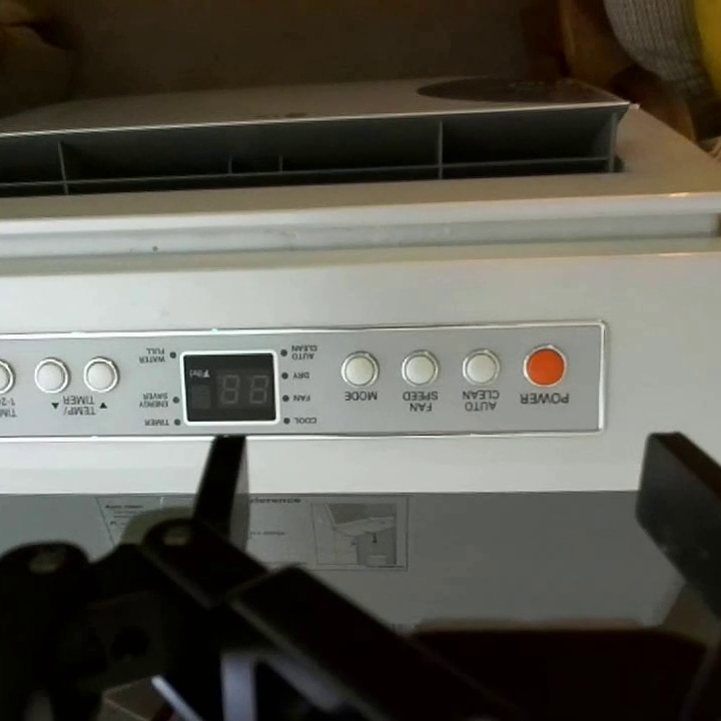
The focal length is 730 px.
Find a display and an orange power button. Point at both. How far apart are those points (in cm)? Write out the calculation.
Display: at (228, 379), depth ≈ 32.3 cm
Orange power button: at (544, 364), depth ≈ 31.1 cm
Offset in the image plane ≈ 13.5 cm
Depth offset = 32.3 - 31.1 = 1.2 cm
Distance = √(offset in the image plane² + depth offset²) = √(13.5² + 1.2²) = 13.6 cm
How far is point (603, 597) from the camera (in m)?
0.391
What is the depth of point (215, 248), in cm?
33.0
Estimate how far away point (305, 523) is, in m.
0.369
